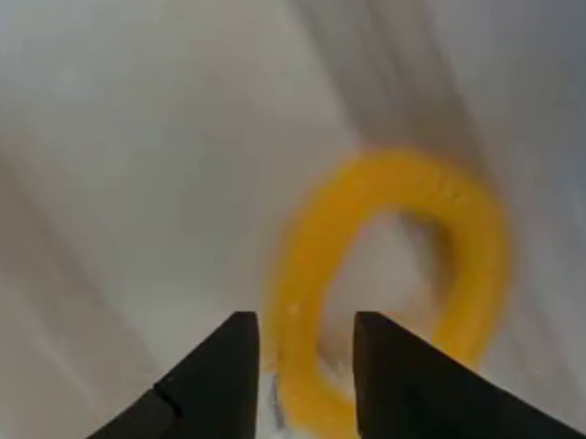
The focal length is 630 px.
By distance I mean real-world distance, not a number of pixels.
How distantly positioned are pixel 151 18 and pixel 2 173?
0.036 m

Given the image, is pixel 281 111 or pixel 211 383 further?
pixel 281 111

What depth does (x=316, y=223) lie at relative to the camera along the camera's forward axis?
11.5cm

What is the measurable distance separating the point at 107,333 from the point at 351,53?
6.8 cm

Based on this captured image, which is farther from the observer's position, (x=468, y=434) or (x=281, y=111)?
(x=281, y=111)

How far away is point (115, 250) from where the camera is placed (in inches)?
4.40

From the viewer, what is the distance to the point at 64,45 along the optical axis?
0.324ft

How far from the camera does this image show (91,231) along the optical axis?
0.110 m

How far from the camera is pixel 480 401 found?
0.072 m

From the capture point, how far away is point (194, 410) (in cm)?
6.7

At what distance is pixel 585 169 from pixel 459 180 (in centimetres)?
2.6

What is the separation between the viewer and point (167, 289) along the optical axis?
11.6 centimetres

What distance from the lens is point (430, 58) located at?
11.0 centimetres

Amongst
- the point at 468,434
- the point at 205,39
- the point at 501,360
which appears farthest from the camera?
the point at 501,360

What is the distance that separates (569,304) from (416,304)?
33 millimetres

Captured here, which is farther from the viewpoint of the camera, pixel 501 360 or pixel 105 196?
pixel 501 360

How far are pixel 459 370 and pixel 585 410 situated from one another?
0.256ft

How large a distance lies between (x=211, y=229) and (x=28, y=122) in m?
0.036

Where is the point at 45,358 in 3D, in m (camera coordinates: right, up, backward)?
(-0.048, -0.027, -0.117)

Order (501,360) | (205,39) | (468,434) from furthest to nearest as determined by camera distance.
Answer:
1. (501,360)
2. (205,39)
3. (468,434)

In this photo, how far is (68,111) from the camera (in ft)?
0.335

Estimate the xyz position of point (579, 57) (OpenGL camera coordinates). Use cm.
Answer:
(5.0, 2.8, -11.4)

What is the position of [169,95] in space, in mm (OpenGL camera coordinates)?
(-21, 21, -104)
